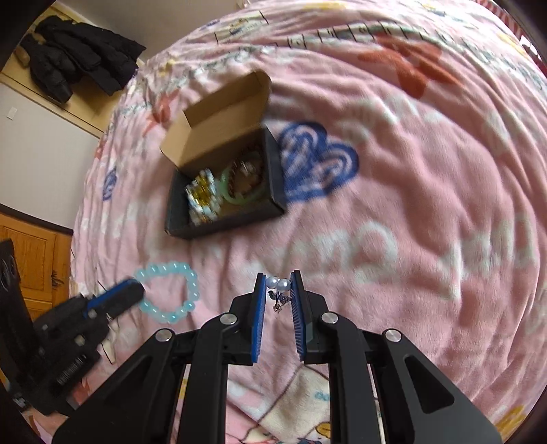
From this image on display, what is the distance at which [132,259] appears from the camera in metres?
0.32

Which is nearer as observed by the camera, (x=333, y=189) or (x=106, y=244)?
(x=333, y=189)

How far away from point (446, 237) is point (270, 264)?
17.8 centimetres

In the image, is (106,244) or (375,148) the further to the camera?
(106,244)

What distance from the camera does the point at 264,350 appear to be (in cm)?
19.8

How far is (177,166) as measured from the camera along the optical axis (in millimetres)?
274

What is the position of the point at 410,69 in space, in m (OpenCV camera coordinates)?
(0.189, -0.219, 0.185)

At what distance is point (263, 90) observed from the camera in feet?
0.83

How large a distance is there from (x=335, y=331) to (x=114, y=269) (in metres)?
0.44

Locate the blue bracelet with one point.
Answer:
(167, 293)

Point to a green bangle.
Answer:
(239, 191)

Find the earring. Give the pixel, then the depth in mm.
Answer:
[280,290], 116 mm

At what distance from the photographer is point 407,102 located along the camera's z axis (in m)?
0.19

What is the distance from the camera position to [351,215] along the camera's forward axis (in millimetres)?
191

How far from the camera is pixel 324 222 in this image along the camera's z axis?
20.0cm

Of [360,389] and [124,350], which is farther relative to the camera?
[124,350]

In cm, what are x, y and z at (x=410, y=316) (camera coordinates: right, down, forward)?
(12.0, 8.0, 14.5)

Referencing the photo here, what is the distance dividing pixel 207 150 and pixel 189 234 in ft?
0.36

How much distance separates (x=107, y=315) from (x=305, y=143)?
25.9 centimetres

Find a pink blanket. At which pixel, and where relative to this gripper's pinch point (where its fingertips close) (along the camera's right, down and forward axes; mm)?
(392, 212), offset (108, -49, 44)

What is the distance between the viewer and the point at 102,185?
490 millimetres

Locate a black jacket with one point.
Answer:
(78, 57)
